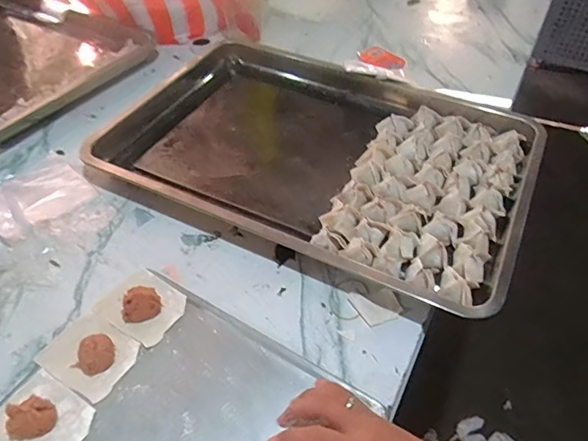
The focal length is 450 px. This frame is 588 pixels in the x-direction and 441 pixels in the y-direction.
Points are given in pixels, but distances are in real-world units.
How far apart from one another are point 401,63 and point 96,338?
2.392 feet

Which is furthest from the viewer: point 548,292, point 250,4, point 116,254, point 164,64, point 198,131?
point 548,292

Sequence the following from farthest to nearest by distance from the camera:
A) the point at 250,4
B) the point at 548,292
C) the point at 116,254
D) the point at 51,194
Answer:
the point at 548,292 > the point at 250,4 > the point at 51,194 > the point at 116,254

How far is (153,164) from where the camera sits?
70.5 centimetres

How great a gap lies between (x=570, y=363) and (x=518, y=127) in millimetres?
1007

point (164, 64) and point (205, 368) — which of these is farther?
point (164, 64)

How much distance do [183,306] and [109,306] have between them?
0.283ft

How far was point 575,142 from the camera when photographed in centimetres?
177.5

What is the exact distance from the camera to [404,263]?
543 mm

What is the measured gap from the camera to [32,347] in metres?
0.501

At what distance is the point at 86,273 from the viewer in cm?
56.0

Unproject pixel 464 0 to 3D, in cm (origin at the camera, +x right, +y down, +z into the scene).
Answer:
(41.6, -53.8, 108.1)

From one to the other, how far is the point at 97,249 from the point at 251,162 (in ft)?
0.805

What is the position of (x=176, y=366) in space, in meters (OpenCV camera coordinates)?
(-0.122, 0.151, 0.478)

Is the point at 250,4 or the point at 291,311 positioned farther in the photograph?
the point at 250,4

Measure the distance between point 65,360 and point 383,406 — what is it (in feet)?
1.080

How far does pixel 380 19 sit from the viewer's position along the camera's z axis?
1042 mm

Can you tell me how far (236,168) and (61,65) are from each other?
45.7 cm

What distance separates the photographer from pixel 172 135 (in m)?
0.734

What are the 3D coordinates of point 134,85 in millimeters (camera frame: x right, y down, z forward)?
(-297, -252, 849)

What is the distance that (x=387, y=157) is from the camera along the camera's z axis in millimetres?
673

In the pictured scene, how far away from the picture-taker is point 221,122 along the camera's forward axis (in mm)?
754
